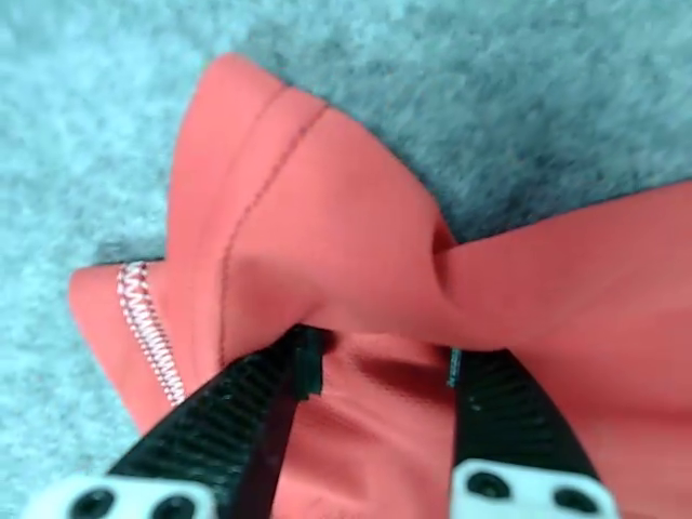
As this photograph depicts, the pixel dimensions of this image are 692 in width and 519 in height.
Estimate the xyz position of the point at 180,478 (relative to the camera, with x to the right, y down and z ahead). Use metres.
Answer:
(-0.025, 0.037, 0.081)

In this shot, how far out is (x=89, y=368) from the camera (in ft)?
0.39

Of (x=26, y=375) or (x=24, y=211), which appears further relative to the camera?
(x=26, y=375)

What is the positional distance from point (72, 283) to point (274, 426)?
0.05 metres

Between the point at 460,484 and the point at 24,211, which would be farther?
the point at 24,211

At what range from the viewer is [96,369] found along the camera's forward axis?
11.9cm

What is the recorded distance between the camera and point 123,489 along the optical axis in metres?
0.07

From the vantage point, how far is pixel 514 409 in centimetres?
9.3

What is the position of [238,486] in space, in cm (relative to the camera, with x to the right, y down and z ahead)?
(-1.5, 3.7, 7.9)

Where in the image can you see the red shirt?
(324, 227)

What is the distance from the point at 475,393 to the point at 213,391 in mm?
52

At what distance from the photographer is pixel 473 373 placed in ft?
0.34

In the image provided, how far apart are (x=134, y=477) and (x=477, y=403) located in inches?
2.44

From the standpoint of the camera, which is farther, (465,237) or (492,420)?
(465,237)

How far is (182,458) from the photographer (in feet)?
0.28

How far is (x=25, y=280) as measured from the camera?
0.336 ft

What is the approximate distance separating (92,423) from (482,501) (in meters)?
0.11

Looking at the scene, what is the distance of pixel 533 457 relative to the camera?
3.20 inches
